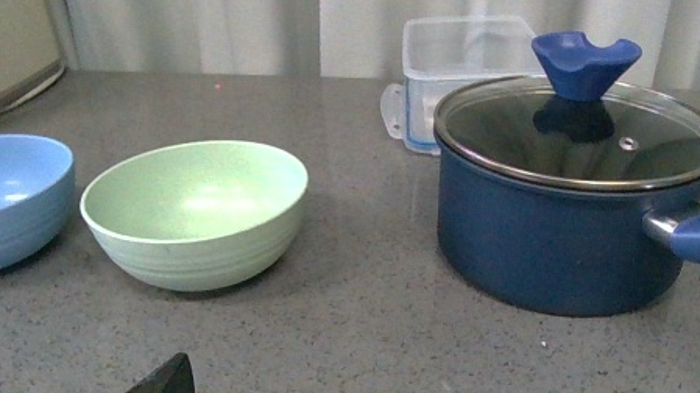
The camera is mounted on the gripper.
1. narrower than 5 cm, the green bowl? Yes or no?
no
